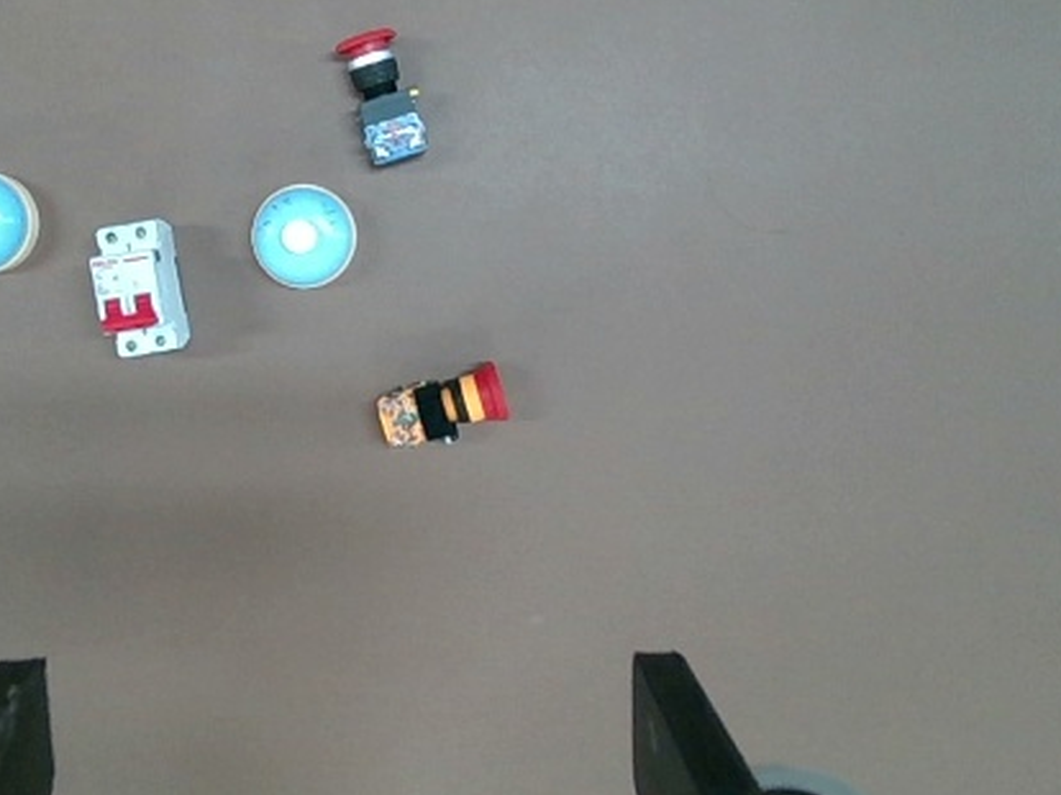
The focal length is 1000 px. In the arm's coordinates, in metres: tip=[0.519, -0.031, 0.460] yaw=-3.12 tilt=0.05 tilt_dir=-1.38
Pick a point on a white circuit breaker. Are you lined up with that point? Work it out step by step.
White circuit breaker: at (134, 283)
Going straight down, the gripper lands at: (389, 360)
Offset right in the picture ≈ -0.142 m
Offset up in the picture ≈ 0.053 m
Picture right, in the arm's axes = (cos(yaw), sin(yaw)) = (cos(-3.12), sin(-3.12)) = (-1.000, -0.022)
Picture up, in the arm's axes = (-sin(yaw), cos(yaw)) = (0.022, -1.000)
Move = offset right · picture right + offset up · picture up = -0.142 · (-1.000, -0.022) + 0.053 · (0.022, -1.000) = (0.143, -0.050) m
Goal = tip + move = (0.519, -0.031) + (0.143, -0.050) = (0.662, -0.081) m
Distance to move = √(0.143² + (-0.050)²) = 0.151 m
Lined up (within 0.02 m)? 0.151 ≥ 0.02, so no
